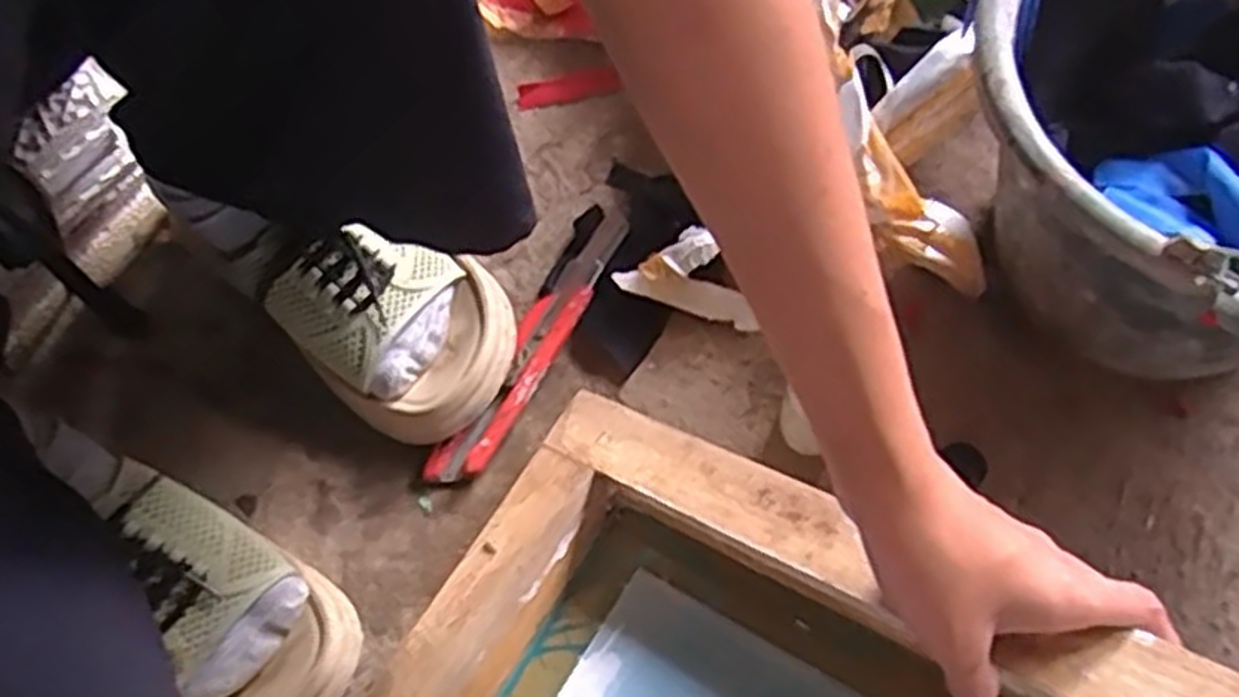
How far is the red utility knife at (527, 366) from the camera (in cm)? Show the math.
Edge pixels: (623, 218), (441, 484)
Physical size across the view ≈ 18.1 cm
Apparent size = √((623 − 441)² + (484 − 218)²) = 322 px
Focal length ≈ 970 px
Depth = focal length × physical size / apparent size = 970 × 18.1 / 322 = 54.5 cm
